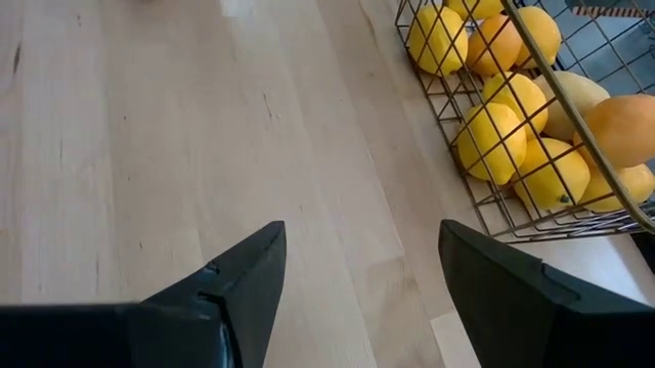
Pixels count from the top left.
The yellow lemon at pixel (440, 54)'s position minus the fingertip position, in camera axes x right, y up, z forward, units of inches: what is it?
(3.6, 5.3, 7.4)
